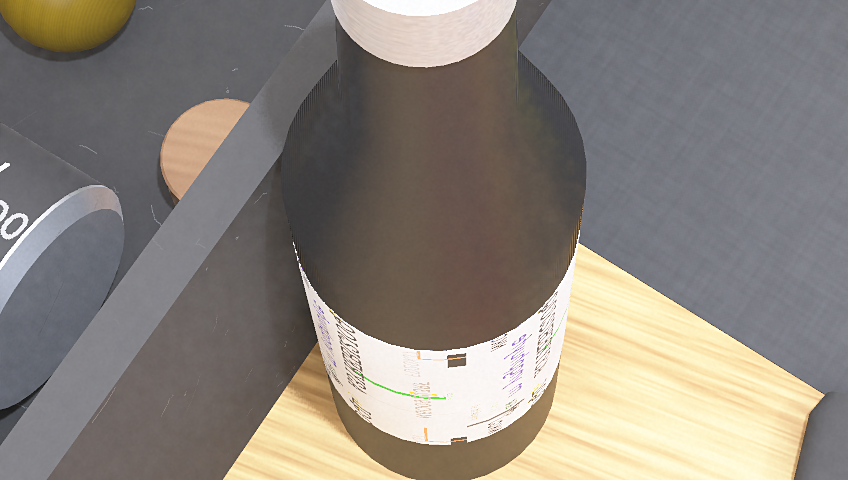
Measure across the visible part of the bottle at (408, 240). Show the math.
Physical size ≈ 5.6 cm
Edges: (293, 240), (578, 240)
Size in the image = 578 − 293 = 285 px
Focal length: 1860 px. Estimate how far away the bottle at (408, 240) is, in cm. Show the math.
Depth = focal length × physical size ÷ size in the image = 1860 × 5.6 ÷ 285 = 36.5 cm
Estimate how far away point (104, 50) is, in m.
0.53
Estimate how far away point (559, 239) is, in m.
0.35
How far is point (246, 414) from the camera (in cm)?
47.0
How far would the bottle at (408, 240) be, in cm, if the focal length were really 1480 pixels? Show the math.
Depth = focal length × physical size ÷ size in the image = 1480 × 5.6 ÷ 285 = 29.1 cm
